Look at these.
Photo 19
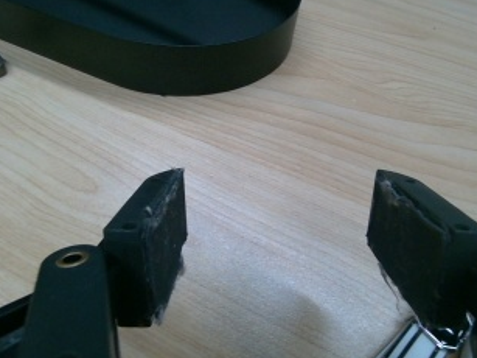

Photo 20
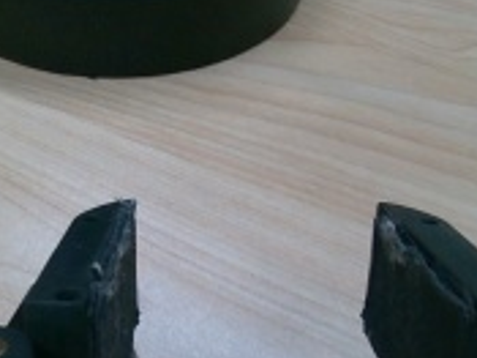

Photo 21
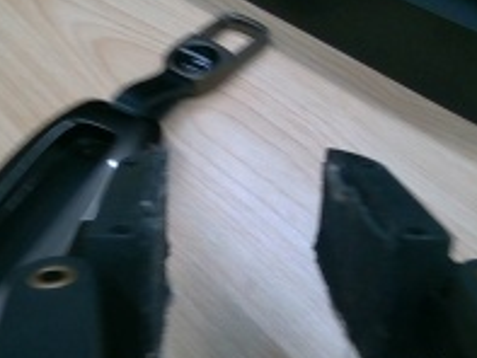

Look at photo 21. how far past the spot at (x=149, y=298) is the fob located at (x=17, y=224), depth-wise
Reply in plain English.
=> Approximately 5.4 centimetres.
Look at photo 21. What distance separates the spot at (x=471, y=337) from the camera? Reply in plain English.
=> 6.5 centimetres from the camera.
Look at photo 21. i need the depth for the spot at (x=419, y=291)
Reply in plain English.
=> Looks like 7.5 centimetres.
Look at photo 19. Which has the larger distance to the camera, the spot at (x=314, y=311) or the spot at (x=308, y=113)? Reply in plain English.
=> The more distant is the spot at (x=308, y=113).
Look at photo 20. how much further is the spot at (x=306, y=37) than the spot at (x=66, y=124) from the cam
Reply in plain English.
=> Just about 4.4 centimetres.
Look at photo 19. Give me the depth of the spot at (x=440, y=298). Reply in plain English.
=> Roughly 6.7 centimetres.
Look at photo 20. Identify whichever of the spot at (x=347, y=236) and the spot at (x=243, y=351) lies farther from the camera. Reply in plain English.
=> The spot at (x=347, y=236) is deeper.
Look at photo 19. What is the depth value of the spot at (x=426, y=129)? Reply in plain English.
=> It's roughly 18.6 centimetres from the lens.
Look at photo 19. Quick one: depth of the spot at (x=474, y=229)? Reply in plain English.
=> It's about 6.5 centimetres away.
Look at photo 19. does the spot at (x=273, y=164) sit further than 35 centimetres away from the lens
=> No
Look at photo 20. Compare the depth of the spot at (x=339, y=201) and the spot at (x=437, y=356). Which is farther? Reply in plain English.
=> It's the spot at (x=339, y=201).
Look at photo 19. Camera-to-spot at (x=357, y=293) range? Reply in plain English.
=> 12.5 centimetres from the camera.
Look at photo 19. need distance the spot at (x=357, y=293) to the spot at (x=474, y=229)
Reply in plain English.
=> Looks like 6.9 centimetres.
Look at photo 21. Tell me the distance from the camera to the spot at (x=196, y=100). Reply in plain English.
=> It's roughly 17.4 centimetres from the lens.
